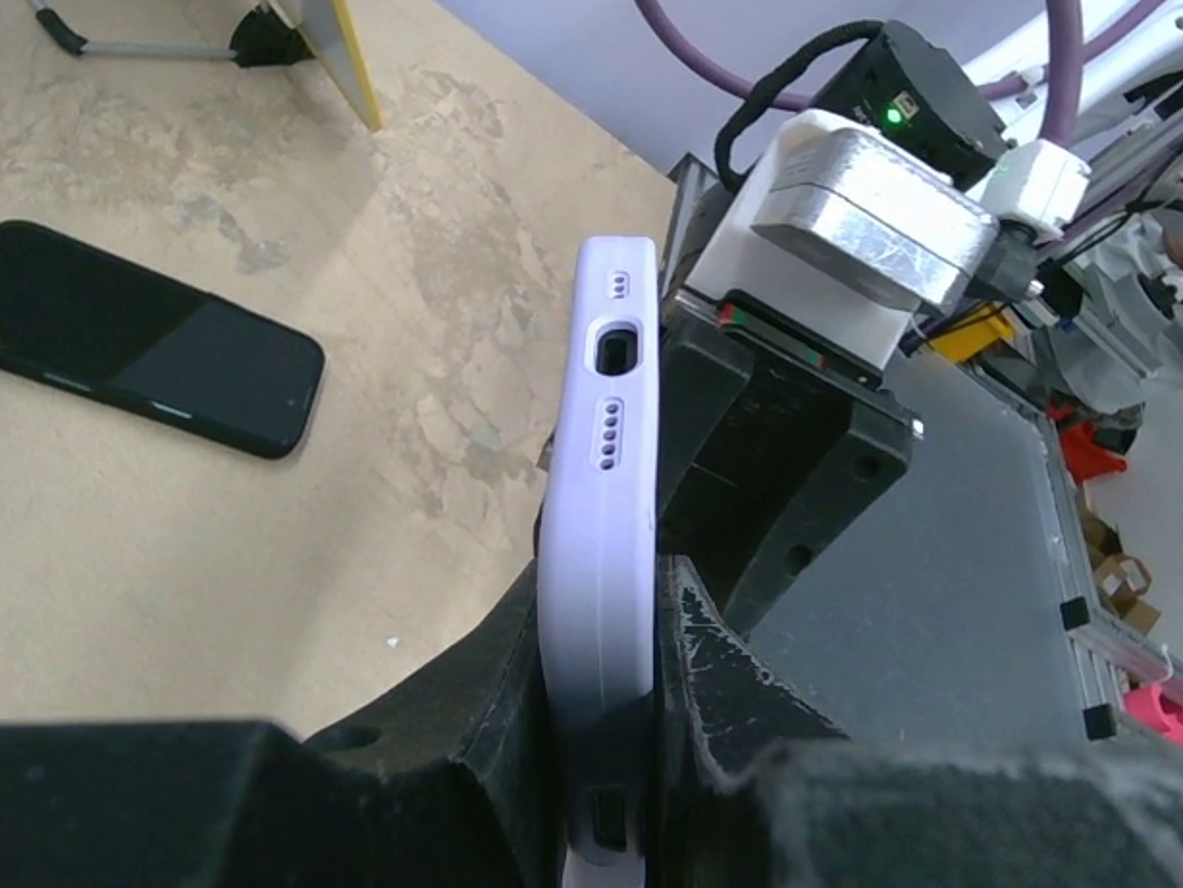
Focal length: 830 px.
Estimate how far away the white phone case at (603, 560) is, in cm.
8.6
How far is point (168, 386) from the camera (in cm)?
37.9
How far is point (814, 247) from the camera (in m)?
0.183
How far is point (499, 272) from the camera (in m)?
0.573
